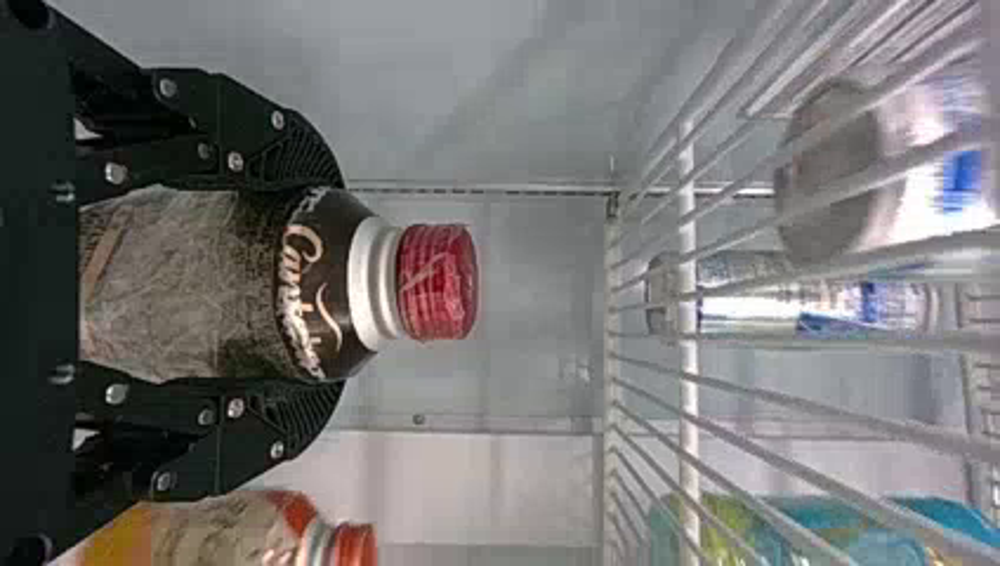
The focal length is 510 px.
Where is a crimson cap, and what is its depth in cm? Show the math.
Position in the image: (437, 284)
Edge pixels: (437, 225), (437, 338)
Apparent size = 338 − 225 = 113 px
Real size ≈ 3.4 cm
Distance from the camera = focal length × real size / apparent size = 510 × 3.4 / 113 = 15.3 cm
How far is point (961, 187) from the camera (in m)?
0.107
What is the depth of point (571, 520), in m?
0.387
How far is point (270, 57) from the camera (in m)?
0.216
